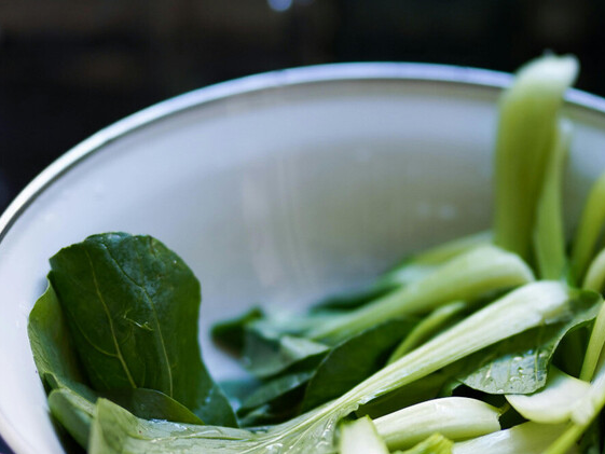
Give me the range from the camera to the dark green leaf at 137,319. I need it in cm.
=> 36.0 centimetres.
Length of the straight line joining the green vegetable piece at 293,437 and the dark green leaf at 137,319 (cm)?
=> 5.6 centimetres.
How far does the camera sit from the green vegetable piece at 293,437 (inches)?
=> 13.6 inches.
